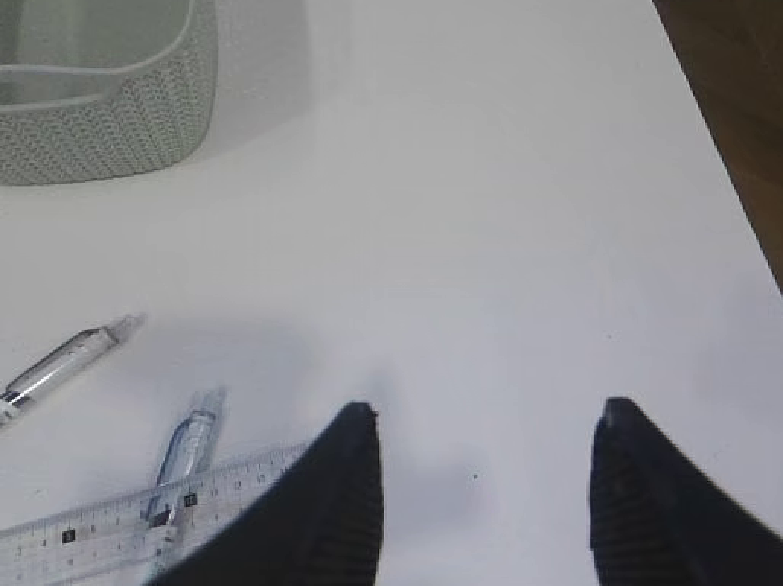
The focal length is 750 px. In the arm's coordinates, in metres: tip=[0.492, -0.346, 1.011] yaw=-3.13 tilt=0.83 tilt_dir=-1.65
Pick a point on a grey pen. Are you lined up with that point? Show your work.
Grey pen: at (58, 366)
Going straight down, the gripper lands at: (422, 526)
Error right in the image ≈ -0.166 m
Error up in the image ≈ 0.072 m
Image right, in the arm's axes = (cos(yaw), sin(yaw)) = (cos(-3.13), sin(-3.13)) = (-1.000, -0.012)
Image up, in the arm's axes = (-sin(yaw), cos(yaw)) = (0.012, -1.000)
Move = error right × image right + error up × image up = -0.166 × (-1.000, -0.012) + 0.072 × (0.012, -1.000) = (0.167, -0.070) m
Goal = tip + move = (0.492, -0.346) + (0.167, -0.070) = (0.659, -0.416) m
Distance to move = √(0.167² + (-0.070)²) = 0.181 m
Lined up (within 0.02 m)? 0.181 ≥ 0.02, so no
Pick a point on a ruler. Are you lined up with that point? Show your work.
Ruler: at (66, 548)
Going straight down, the gripper lands at: (422, 526)
Error right in the image ≈ -0.147 m
Error up in the image ≈ -0.006 m
Image right, in the arm's axes = (cos(yaw), sin(yaw)) = (cos(-3.13), sin(-3.13)) = (-1.000, -0.012)
Image up, in the arm's axes = (-sin(yaw), cos(yaw)) = (0.012, -1.000)
Move = error right × image right + error up × image up = -0.147 × (-1.000, -0.012) + (-0.006) × (0.012, -1.000) = (0.147, 0.008) m
Goal = tip + move = (0.492, -0.346) + (0.147, 0.008) = (0.639, -0.338) m
Distance to move = √(0.147² + 0.008²) = 0.147 m
Lined up (within 0.02 m)? 0.147 ≥ 0.02, so no
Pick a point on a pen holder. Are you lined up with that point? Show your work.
Pen holder: at (107, 8)
Going straight down, the gripper lands at: (422, 526)
Error right in the image ≈ -0.194 m
Error up in the image ≈ 0.300 m
Image right, in the arm's axes = (cos(yaw), sin(yaw)) = (cos(-3.13), sin(-3.13)) = (-1.000, -0.012)
Image up, in the arm's axes = (-sin(yaw), cos(yaw)) = (0.012, -1.000)
Move = error right × image right + error up × image up = -0.194 × (-1.000, -0.012) + 0.300 × (0.012, -1.000) = (0.198, -0.298) m
Goal = tip + move = (0.492, -0.346) + (0.198, -0.298) = (0.690, -0.644) m
Distance to move = √(0.198² + (-0.298)²) = 0.358 m
Lined up (within 0.02 m)? 0.358 ≥ 0.02, so no
